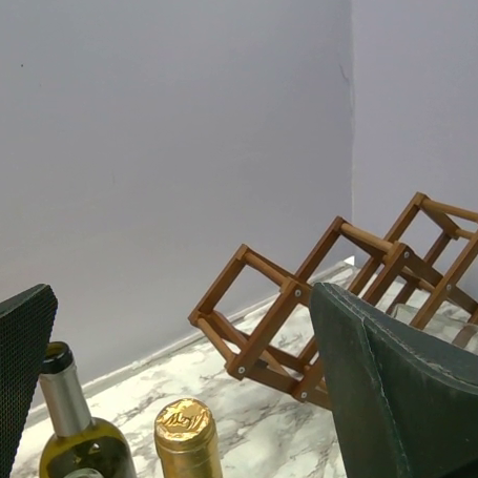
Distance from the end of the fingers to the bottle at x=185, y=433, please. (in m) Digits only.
0.09
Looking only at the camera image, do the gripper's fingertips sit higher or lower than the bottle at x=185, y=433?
higher
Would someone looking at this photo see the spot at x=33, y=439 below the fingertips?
yes
